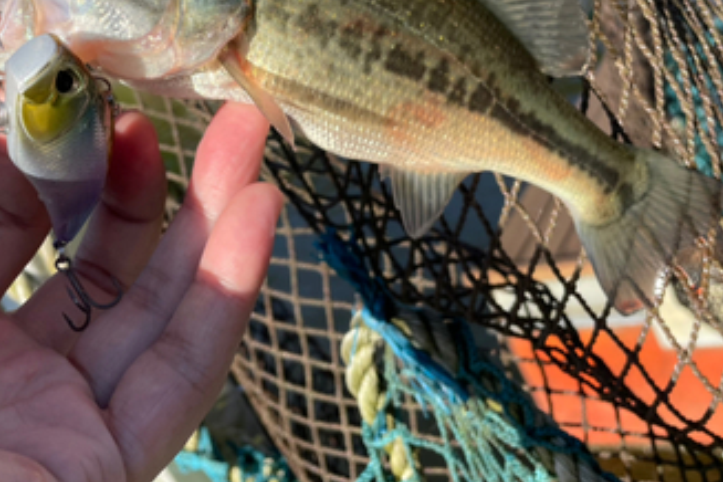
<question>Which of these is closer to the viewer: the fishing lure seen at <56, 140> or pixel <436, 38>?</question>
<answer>the fishing lure seen at <56, 140></answer>
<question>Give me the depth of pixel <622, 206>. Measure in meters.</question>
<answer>0.286 m</answer>
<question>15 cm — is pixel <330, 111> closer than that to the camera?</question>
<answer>no</answer>
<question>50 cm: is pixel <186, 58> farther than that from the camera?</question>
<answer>no</answer>
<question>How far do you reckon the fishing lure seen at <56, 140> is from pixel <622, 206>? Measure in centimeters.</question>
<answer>16.4 cm</answer>
